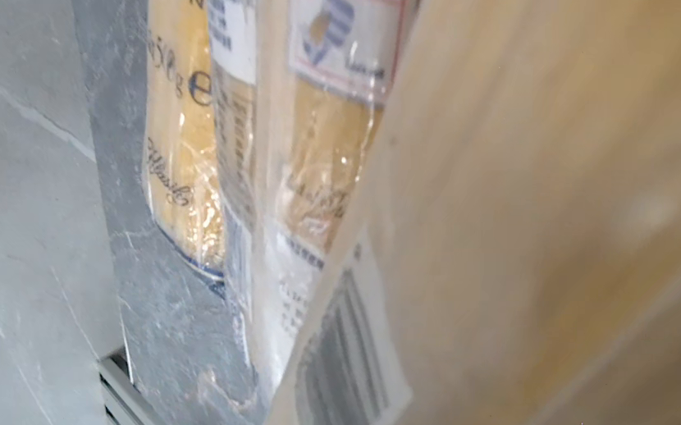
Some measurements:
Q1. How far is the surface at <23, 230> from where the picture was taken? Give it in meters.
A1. 0.447

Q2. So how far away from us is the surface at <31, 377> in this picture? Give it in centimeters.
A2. 46.3

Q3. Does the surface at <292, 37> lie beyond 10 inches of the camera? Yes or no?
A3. No

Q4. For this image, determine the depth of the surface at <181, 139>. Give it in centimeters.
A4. 18.2

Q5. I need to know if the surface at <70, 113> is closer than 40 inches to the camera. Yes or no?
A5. Yes

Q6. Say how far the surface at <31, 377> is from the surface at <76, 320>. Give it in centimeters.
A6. 5.2

